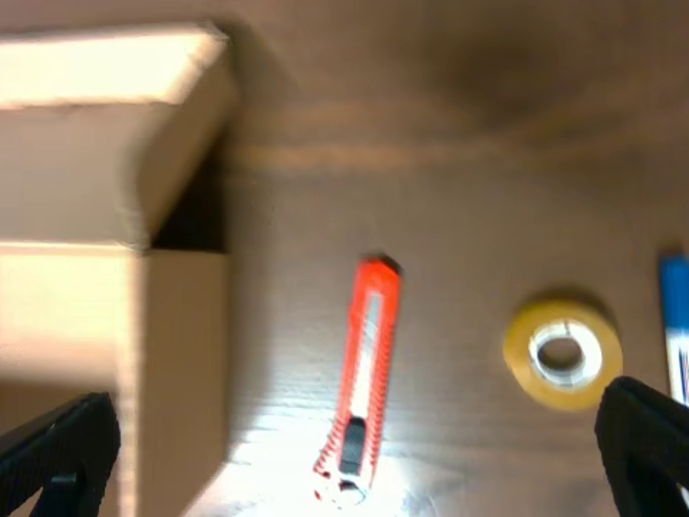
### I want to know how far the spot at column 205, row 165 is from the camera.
The camera is 0.29 meters from the spot at column 205, row 165.

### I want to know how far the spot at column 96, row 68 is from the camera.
The camera is 0.30 meters from the spot at column 96, row 68.

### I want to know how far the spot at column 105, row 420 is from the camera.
The camera is 0.09 meters from the spot at column 105, row 420.

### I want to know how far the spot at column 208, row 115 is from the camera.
The camera is 0.25 meters from the spot at column 208, row 115.

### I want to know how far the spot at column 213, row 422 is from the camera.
The camera is 0.27 meters from the spot at column 213, row 422.

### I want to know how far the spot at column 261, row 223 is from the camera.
The camera is 0.28 meters from the spot at column 261, row 223.

